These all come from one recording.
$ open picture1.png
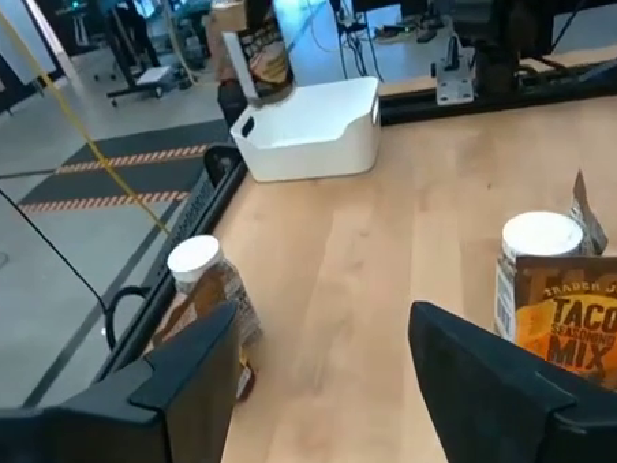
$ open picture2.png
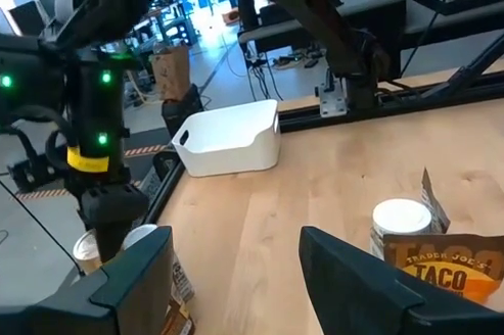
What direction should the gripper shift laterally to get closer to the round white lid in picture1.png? left
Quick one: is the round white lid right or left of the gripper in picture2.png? right
